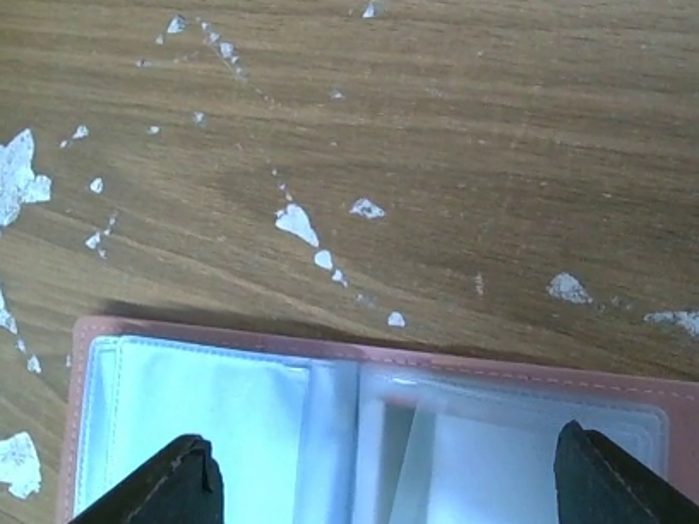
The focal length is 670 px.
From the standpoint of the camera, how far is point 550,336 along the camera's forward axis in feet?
0.449

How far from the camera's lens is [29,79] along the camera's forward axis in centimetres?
21.1

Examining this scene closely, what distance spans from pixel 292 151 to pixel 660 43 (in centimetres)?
8.7

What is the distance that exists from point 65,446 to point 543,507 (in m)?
0.135

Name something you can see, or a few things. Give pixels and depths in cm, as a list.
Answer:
- card holder [401, 418]: 14.0 cm

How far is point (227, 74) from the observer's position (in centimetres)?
17.8

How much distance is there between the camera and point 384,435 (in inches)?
5.59

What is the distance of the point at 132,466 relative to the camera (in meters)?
0.169

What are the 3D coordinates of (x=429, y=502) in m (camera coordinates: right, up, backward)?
(0.016, -0.048, -0.134)

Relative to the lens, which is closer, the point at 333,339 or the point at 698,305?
the point at 698,305

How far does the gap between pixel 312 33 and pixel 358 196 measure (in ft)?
0.145

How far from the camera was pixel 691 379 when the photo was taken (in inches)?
4.91

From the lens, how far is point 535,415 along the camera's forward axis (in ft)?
0.412

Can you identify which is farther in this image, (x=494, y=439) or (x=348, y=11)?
(x=348, y=11)

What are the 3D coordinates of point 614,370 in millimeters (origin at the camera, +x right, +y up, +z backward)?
(53, -22, -131)

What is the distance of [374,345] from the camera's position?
15.4cm

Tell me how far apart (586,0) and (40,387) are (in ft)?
0.585

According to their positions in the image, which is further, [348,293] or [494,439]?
[348,293]
